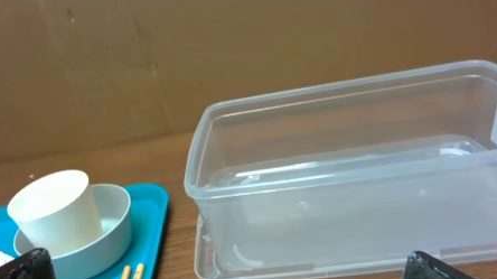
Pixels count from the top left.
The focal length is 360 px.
If the white bowl at pixel column 86, row 261 were pushed a little toward the right edge of the frame, would it get farther from the centre?
no
Scanning this image right to left, as in Arabic, would you reach the pale round cup at pixel column 54, row 214 after or before the centre?
after
